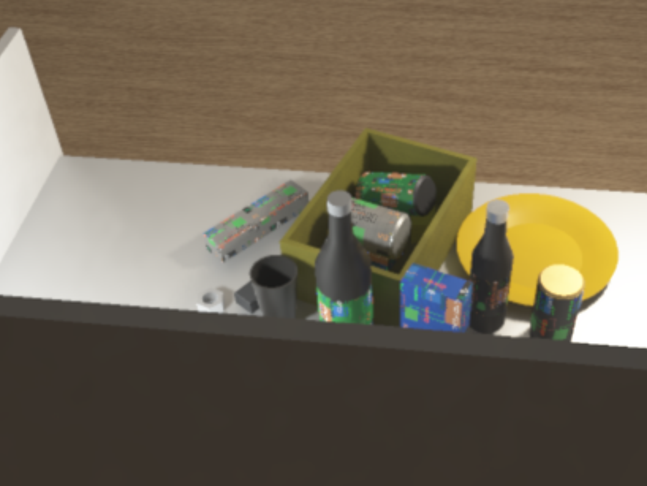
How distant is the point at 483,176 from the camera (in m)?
2.586

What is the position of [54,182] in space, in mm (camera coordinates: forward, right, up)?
(1668, -484, 108)

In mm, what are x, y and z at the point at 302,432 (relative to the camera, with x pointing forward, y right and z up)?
(722, -16, -152)

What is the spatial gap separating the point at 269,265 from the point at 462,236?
0.332 m

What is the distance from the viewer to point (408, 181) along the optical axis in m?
1.443

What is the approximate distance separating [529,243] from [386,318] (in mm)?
299

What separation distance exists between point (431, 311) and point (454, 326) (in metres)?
0.039

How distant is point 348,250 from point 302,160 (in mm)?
1521

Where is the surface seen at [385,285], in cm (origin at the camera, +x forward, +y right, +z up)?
(130.7, 8.9, -6.2)

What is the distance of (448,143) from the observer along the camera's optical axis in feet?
8.863

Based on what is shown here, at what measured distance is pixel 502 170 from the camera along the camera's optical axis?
2.601m

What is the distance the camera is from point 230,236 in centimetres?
148.6

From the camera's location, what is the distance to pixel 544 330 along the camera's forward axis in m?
1.299

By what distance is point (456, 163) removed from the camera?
1.484 m

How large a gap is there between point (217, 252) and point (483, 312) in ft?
1.471

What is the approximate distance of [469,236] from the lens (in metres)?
1.485

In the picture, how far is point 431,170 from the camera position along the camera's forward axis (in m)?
1.519
